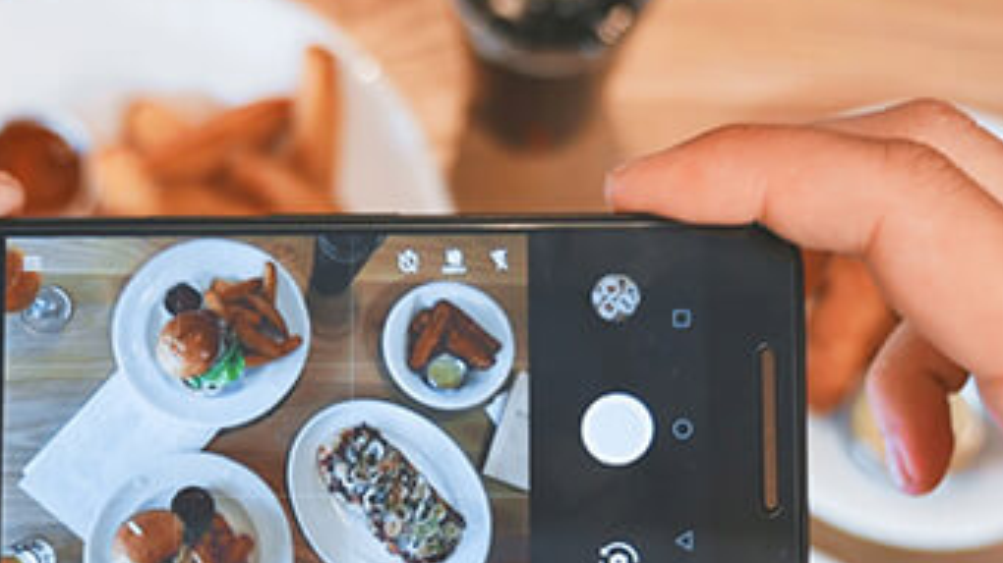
Please determine whether the point at (393, 319) is closer to the camera than the french fry @ (219, 140). Answer yes or no.
yes

What's the length of the vector from the point at (28, 537) to the french fry @ (219, 140)? Reply in plain English.
The distance from the point at (28, 537) to the french fry @ (219, 140) is 25 centimetres.

The point at (792, 198) from the point at (393, 319), distance? Reply in plain English.
From the point at (792, 198) to the point at (393, 319) it is 13 centimetres.

